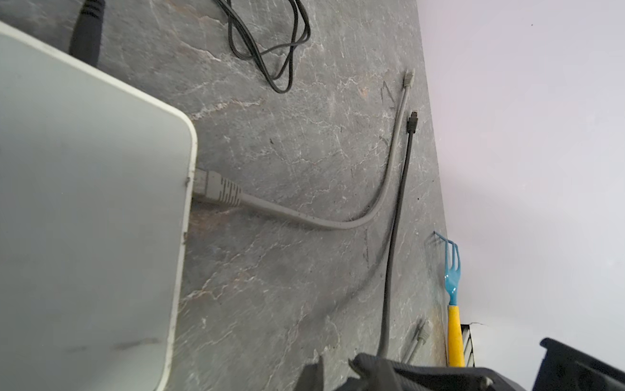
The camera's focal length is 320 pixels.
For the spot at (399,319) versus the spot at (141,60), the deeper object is the spot at (399,319).
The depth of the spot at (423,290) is seventeen inches.
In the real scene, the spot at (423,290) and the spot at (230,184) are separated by fourteen inches, point to point.
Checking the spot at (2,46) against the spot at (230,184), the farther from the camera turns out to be the spot at (230,184).
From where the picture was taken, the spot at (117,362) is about four inches away.
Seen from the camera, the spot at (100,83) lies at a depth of four inches.
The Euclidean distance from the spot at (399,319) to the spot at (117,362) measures twelve inches.
